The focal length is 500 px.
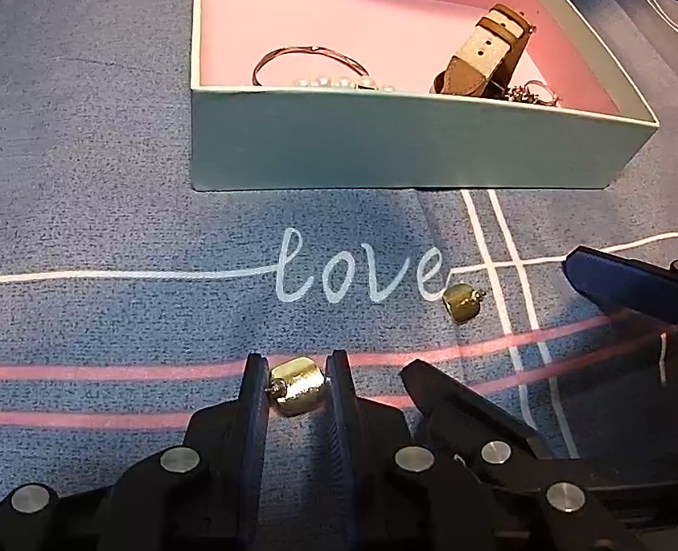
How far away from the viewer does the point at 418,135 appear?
0.535 feet

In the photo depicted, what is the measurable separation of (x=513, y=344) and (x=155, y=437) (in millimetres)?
121

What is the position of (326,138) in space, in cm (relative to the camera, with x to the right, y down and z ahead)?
(-0.4, -4.4, 15.6)

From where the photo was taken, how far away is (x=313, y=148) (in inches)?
6.28

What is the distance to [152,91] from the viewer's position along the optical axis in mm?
186

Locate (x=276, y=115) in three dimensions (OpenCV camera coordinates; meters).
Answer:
(-0.019, -0.048, 0.142)

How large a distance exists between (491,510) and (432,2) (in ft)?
0.927

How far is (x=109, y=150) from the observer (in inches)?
6.55

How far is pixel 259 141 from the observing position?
152 mm

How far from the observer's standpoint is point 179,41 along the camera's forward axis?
0.204m

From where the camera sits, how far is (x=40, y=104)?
172 millimetres

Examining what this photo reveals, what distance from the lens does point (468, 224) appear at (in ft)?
0.627

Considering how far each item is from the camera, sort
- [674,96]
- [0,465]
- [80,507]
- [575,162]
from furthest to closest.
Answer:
[674,96] → [575,162] → [0,465] → [80,507]

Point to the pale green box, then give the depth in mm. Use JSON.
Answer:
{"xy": [403, 141], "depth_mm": 165}

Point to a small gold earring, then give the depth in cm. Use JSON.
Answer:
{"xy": [299, 385], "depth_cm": 12.8}

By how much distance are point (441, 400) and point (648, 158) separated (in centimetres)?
20.2

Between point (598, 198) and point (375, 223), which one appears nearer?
point (375, 223)

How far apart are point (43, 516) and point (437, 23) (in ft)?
0.943

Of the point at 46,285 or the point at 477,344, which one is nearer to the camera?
the point at 46,285
